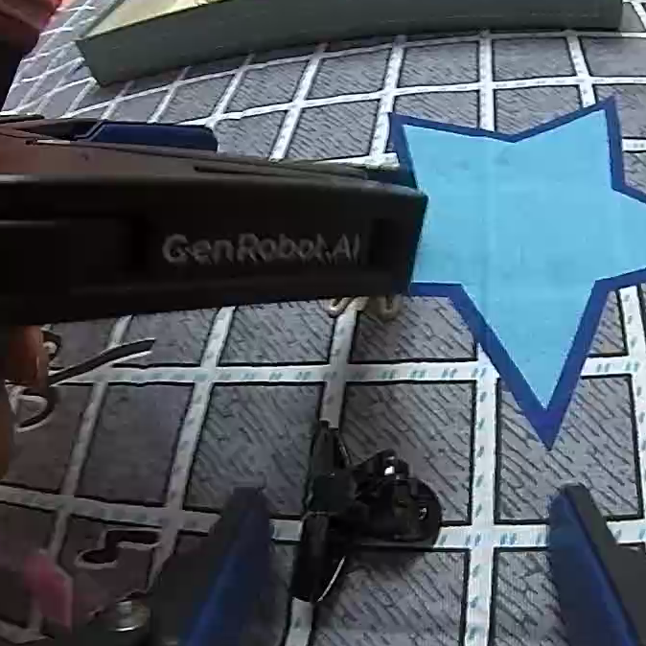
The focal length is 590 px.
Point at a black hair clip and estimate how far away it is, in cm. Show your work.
Location: (377, 499)
Endpoints: (303, 510), (438, 531)
Size in the image = √((438 - 303)² + (531 - 510)²) = 137 px
Actual size ≈ 3.0 cm
Distance from the camera = focal length · actual size / size in the image = 590 · 3.0 / 137 = 12.9 cm
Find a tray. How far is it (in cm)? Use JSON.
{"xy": [153, 28], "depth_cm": 25.4}
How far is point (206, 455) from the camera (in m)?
0.149
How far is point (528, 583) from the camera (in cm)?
11.9
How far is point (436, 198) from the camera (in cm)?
18.6
